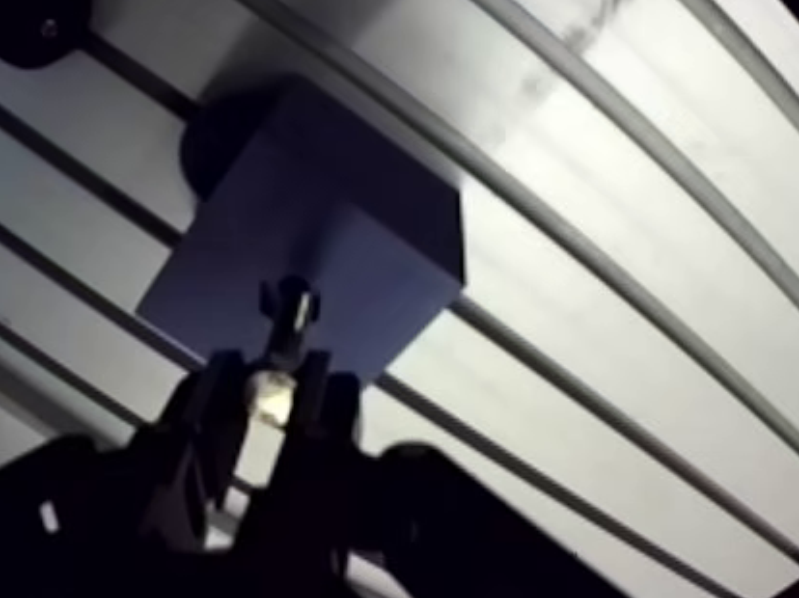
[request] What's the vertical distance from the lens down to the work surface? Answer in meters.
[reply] 0.26
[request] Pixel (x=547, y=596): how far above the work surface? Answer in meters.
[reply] 0.20
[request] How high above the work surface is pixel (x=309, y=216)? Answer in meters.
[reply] 0.07
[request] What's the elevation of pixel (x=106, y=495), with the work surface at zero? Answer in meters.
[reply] 0.18
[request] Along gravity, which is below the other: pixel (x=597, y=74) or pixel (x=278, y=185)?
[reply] pixel (x=597, y=74)
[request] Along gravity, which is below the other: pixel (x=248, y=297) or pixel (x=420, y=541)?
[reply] pixel (x=248, y=297)
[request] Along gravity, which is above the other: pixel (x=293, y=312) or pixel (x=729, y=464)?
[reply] pixel (x=293, y=312)
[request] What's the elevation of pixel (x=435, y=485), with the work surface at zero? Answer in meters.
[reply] 0.17
